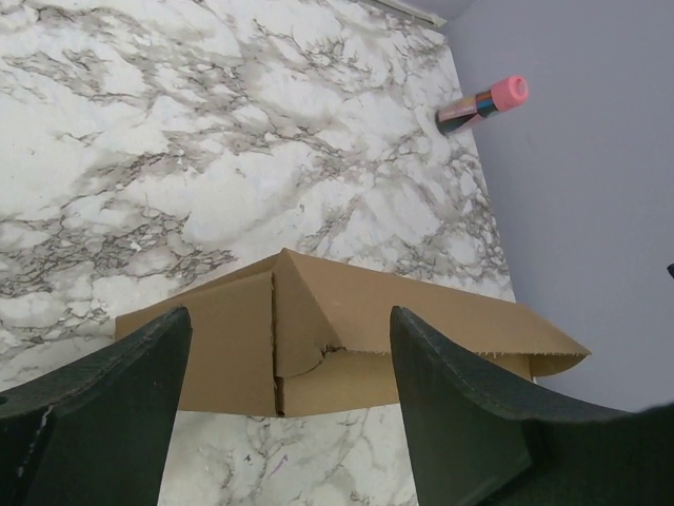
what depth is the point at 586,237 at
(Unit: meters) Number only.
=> 0.755
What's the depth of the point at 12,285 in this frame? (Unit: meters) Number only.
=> 0.275
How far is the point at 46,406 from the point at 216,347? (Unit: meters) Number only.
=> 0.155
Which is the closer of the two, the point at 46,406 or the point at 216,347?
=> point at 46,406
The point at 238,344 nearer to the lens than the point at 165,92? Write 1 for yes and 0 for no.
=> 1
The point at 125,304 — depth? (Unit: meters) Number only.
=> 0.324
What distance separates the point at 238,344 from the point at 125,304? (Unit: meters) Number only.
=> 0.159
